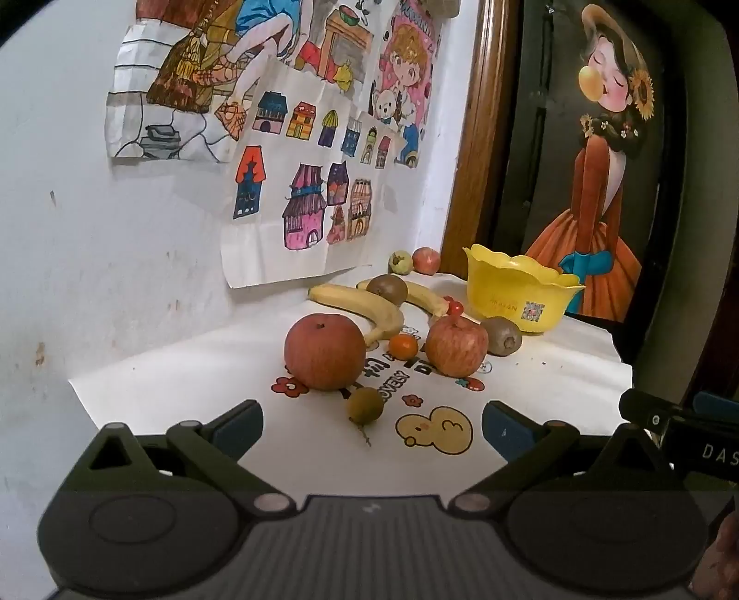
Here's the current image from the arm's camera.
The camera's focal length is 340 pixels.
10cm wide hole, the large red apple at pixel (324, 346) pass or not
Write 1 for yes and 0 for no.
1
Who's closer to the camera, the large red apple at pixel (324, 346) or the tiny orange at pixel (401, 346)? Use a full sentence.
Comparing how far the large red apple at pixel (324, 346) and the tiny orange at pixel (401, 346) are from the camera, the nearer is the large red apple.
